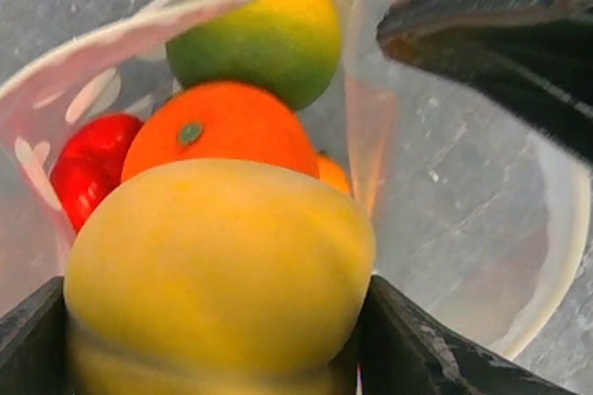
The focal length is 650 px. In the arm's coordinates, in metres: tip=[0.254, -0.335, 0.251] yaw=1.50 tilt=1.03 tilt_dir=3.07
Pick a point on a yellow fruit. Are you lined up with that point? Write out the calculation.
Yellow fruit: pixel (218, 307)
Going straight down, the gripper lands at: (217, 288)
Offset right in the picture ≈ 0.000 m
Offset up in the picture ≈ -0.004 m
Picture right, in the arm's axes = (cos(yaw), sin(yaw)) = (cos(1.50), sin(1.50)) = (0.071, 0.997)
Picture up, in the arm's axes = (-sin(yaw), cos(yaw)) = (-0.997, 0.071)
Move = offset right × picture right + offset up × picture up = 0.000 × (0.071, 0.997) + (-0.004) × (-0.997, 0.071) = (0.004, 0.000) m
Goal = tip + move = (0.254, -0.335) + (0.004, 0.000) = (0.258, -0.335) m
Distance to move = √(0.004² + 0.000²) = 0.004 m
Lined up (within 0.02 m)? 0.004 < 0.02, so yes
